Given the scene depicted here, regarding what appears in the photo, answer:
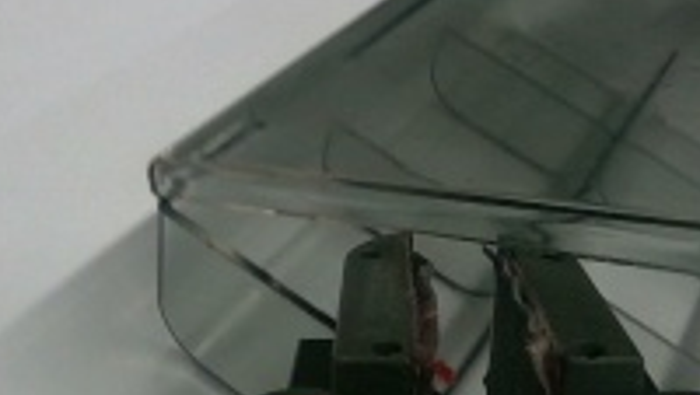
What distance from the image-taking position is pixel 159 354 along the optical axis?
16.7 cm

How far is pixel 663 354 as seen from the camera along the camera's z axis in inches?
7.75

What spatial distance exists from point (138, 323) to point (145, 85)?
0.079 m

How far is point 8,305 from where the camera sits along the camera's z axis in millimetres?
166

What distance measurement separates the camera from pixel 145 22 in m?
0.240

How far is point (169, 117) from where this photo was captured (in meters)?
0.216

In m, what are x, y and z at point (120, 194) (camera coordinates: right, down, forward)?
(-0.057, 0.000, 0.194)

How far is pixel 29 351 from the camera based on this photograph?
16.0cm

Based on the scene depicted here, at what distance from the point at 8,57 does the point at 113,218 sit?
0.063m

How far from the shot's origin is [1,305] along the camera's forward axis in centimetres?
16.6

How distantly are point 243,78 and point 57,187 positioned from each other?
67 mm

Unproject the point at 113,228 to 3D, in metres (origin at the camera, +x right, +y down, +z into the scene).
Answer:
(-0.057, 0.008, 0.186)

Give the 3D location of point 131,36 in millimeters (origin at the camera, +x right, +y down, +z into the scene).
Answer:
(-65, -47, 234)

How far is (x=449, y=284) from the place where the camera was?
19.8 cm

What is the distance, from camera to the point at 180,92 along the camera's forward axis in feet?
0.731
